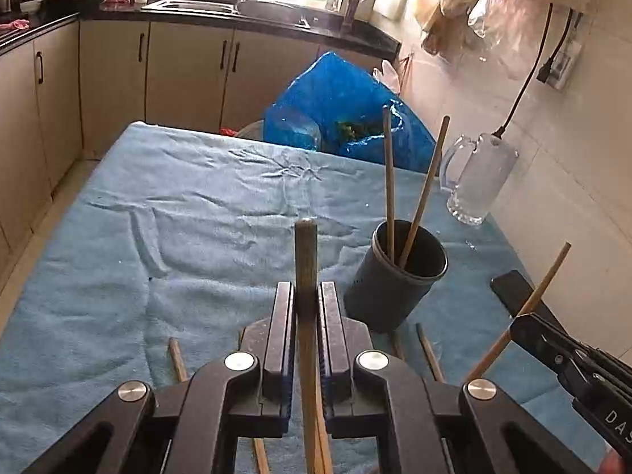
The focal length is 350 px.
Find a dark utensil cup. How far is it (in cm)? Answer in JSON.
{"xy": [380, 297], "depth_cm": 32.5}
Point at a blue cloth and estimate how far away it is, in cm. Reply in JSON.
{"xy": [175, 241], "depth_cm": 38.5}
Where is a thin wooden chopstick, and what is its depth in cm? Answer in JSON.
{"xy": [178, 359], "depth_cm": 27.0}
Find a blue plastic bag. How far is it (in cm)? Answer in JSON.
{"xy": [336, 95], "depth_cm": 84.7}
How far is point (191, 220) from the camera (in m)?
0.420
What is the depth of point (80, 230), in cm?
35.2
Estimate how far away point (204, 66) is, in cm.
136.7
